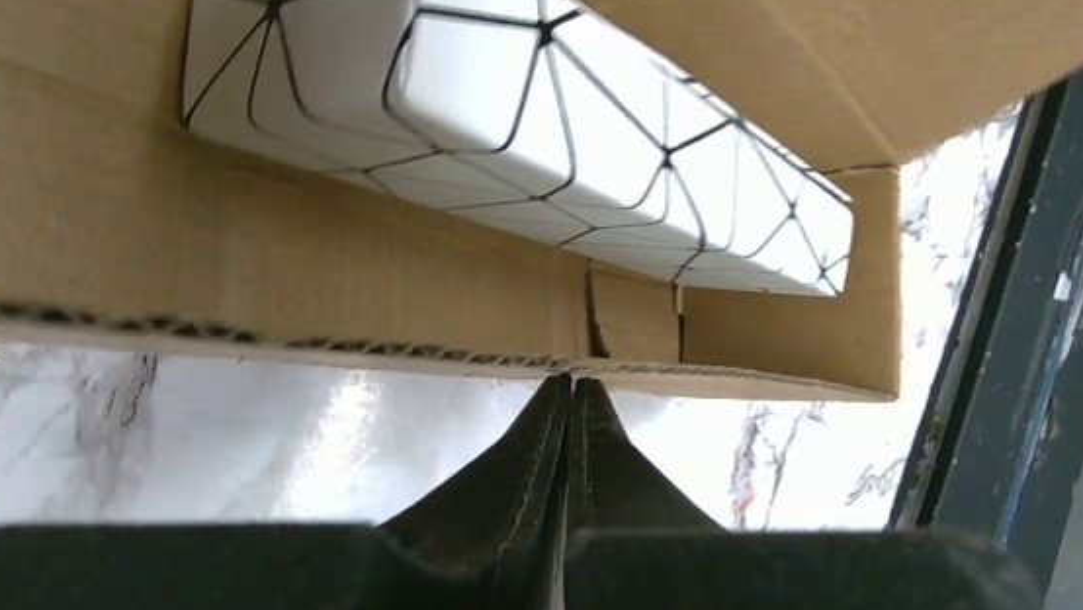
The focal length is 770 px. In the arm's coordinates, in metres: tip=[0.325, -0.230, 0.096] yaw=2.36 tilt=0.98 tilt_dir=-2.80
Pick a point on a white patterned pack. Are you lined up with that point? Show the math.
White patterned pack: at (532, 112)
Spot straight below the gripper: (429, 357)
Error right in the picture ≈ -0.025 m (as if seen from straight overhead; perspective puts the point's pixel right of the landing spot)
Error up in the picture ≈ 0.046 m
Picture right, in the arm's axes = (cos(yaw), sin(yaw)) = (cos(2.36), sin(2.36)) = (-0.710, 0.704)
Picture up, in the arm's axes = (-sin(yaw), cos(yaw)) = (-0.704, -0.710)
Move = error right × picture right + error up × picture up = -0.025 × (-0.710, 0.704) + 0.046 × (-0.704, -0.710) = (-0.015, -0.050) m
Goal = tip + move = (0.325, -0.230) + (-0.015, -0.050) = (0.310, -0.280) m
Distance to move = √((-0.015)² + (-0.050)²) = 0.052 m
Lined up (within 0.02 m)? 0.052 ≥ 0.02, so no
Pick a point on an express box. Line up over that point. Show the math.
Express box: at (268, 261)
Spot straight below the gripper: (429, 357)
Error right in the picture ≈ -0.054 m
Error up in the picture ≈ 0.026 m
Picture right, in the arm's axes = (cos(yaw), sin(yaw)) = (cos(2.36), sin(2.36)) = (-0.710, 0.704)
Picture up, in the arm's axes = (-sin(yaw), cos(yaw)) = (-0.704, -0.710)
Move = error right × picture right + error up × picture up = -0.054 × (-0.710, 0.704) + 0.026 × (-0.704, -0.710) = (0.020, -0.056) m
Goal = tip + move = (0.325, -0.230) + (0.020, -0.056) = (0.345, -0.286) m
Distance to move = √(0.020² + (-0.056)²) = 0.059 m
Lined up already (within 0.02 m)? 0.059 ≥ 0.02, so no
